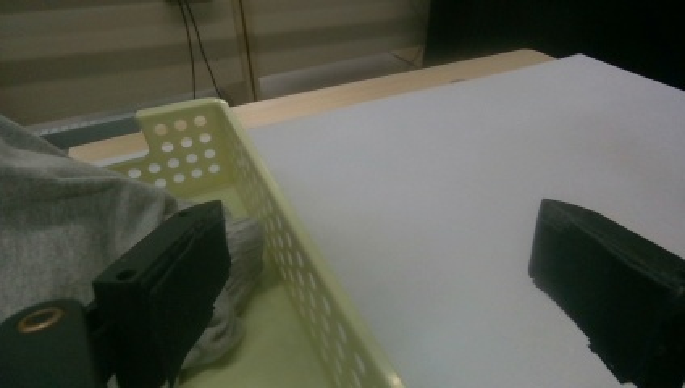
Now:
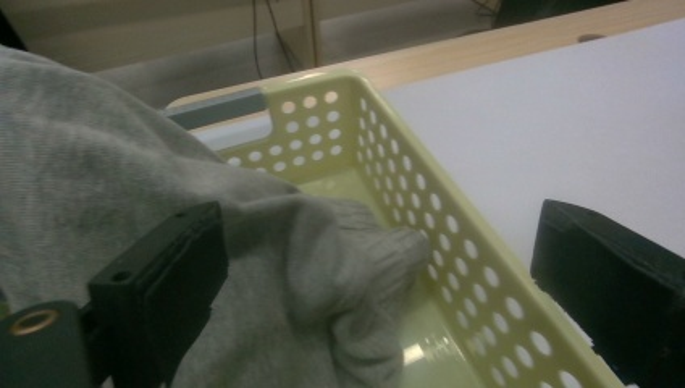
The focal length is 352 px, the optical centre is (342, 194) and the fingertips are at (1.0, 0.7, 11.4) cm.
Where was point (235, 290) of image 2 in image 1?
[56, 250]
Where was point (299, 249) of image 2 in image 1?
[124, 221]
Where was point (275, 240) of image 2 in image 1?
[104, 214]
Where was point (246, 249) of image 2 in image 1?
[70, 219]
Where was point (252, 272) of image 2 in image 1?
[74, 236]
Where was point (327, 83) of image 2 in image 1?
[194, 108]
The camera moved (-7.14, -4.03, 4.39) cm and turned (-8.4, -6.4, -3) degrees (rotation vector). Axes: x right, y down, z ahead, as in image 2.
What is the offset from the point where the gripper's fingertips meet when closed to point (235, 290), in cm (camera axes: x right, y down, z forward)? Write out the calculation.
Match in image 1: (56, 250)
Lens distortion: small
Corrected for the turn = (56, 250) rotated by (8.4, 6.4, 3) degrees = (117, 183)
Parallax in x = 117 − 235 = -118 px
Pixels from centre = 117 − 342 = -225 px
Depth = (focal length × move right − pixels from centre × move ahead) / parallax = (352 × (-7.14) − (-225) × 4.39) / (-118) = (-2513.28 − (-987.75)) / (-118) = -1525.53 / (-118) = 12.9 cm
Right of the camera = (x − centre x) × depth / focal length = (235 − 342) × 12.9 / 352 = -3.9 cm
Down from the camera = (y − centre y) × depth / focal length = (290 − 194) × 12.9 / 352 = 3.5 cm
From the fingertips = (right, down, depth) − fingertips = (-3.9, 3.5, 12.9) − (1.0, 0.7, 11.4) = (-4.9, 2.8, 1.5) cm
If I closed now, would that point be between the fingertips? no
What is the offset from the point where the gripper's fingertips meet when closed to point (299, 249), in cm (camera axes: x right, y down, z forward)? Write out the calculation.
Match in image 1: (124, 221)
Lens distortion: small
Corrected for the turn = (124, 221) rotated by (8.4, 6.4, 3) degrees = (175, 159)
Parallax in x = 175 − 299 = -124 px
Pixels from centre = 175 − 342 = -167 px
Depth = (focal length × move right − pixels from centre × move ahead) / parallax = (352 × (-7.14) − (-167) × 4.39) / (-124) = (-2513.28 − (-733.13)) / (-124) = -1780.15 / (-124) = 14.4 cm
Right of the camera = (x − centre x) × depth / focal length = (299 − 342) × 14.4 / 352 = -1.8 cm
Down from the camera = (y − centre y) × depth / focal length = (249 − 194) × 14.4 / 352 = 2.2 cm
From the fingertips = (right, down, depth) − fingertips = (-1.8, 2.2, 14.4) − (1.0, 0.7, 11.4) = (-2.8, 1.5, 3.0) cm
If I closed now, would that point be between the fingertips? no
